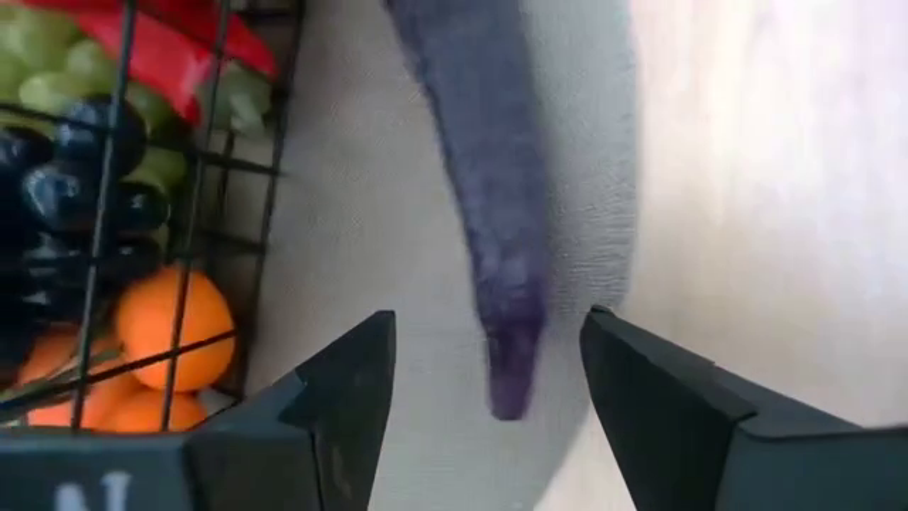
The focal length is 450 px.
Moving straight along its axis, the tool tip reaches the level of the dark long vegetable after 4 centimetres.
In tool coordinates, the vertical delta from the gripper's pointing axis to the dark long vegetable is 7 centimetres up.
